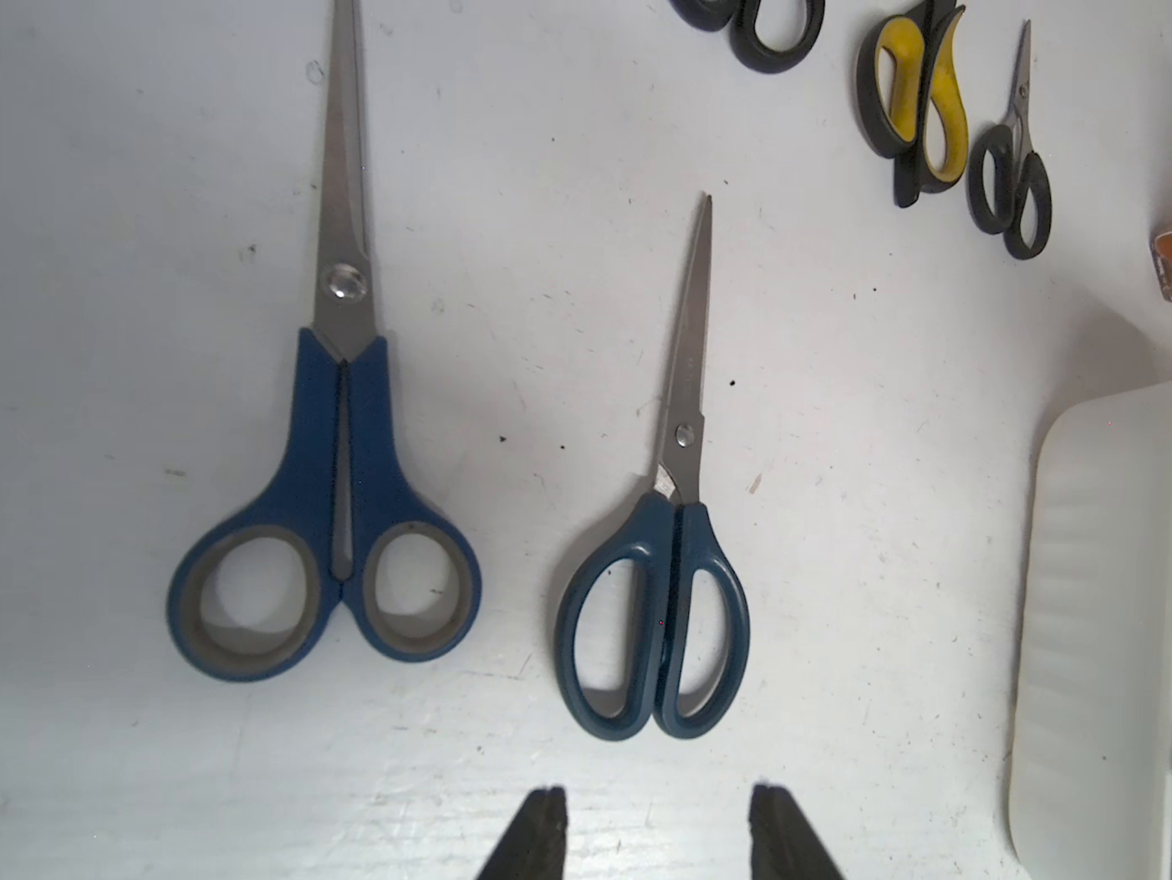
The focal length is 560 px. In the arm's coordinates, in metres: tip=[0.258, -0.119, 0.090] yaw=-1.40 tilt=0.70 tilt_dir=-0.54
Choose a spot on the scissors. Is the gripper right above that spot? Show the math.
Scissors: at (344, 374)
Going straight down, the gripper lands at: (531, 684)
Gap right in the picture ≈ -0.049 m
Gap up in the picture ≈ 0.081 m
Picture right, in the arm's axes = (cos(yaw), sin(yaw)) = (cos(-1.40), sin(-1.40)) = (0.170, -0.985)
Picture up, in the arm's axes = (-sin(yaw), cos(yaw)) = (0.985, 0.170)
Move = gap right × picture right + gap up × picture up = -0.049 × (0.170, -0.985) + 0.081 × (0.985, 0.170) = (0.071, 0.062) m
New position = tip + move = (0.258, -0.119) + (0.071, 0.062) = (0.329, -0.057) m
Distance to move = √(0.071² + 0.062²) = 0.094 m
Lined up (within 0.02 m)? 0.094 ≥ 0.02, so no
